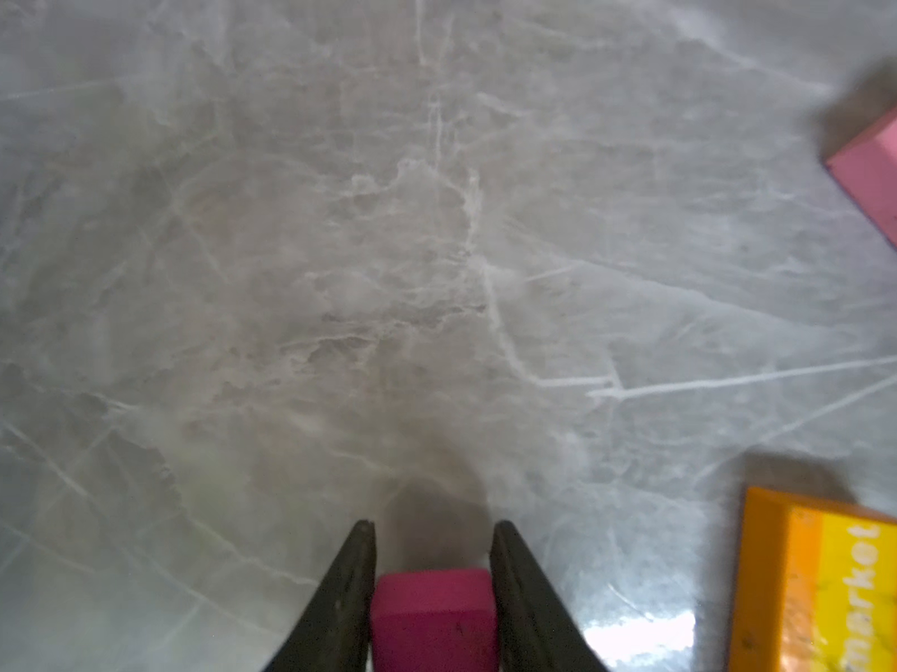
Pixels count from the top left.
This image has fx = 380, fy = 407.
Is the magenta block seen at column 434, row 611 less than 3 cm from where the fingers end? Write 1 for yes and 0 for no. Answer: 1
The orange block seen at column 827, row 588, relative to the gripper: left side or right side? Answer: right
